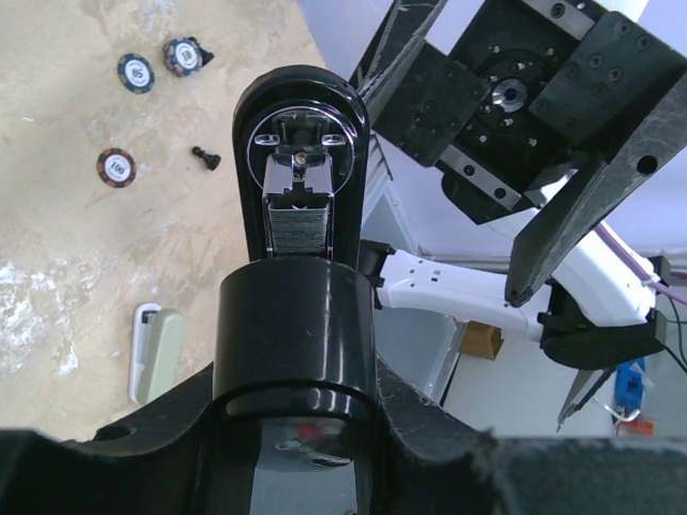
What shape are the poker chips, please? Round, flat discs
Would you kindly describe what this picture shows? A robot's gripper holds a shiny black object with a metal mechanism above a tan surface with poker chips, a small black piece and a white and pale green item, while another robot arm with a black gripper is visible on the right.
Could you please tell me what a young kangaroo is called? A joey
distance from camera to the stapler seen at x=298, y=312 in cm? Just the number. 9.6
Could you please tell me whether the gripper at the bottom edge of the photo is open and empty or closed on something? It is closed on a shiny black object.
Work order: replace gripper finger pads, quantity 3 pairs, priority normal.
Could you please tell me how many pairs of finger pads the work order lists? 3 pairs
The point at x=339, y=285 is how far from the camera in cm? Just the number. 10.4
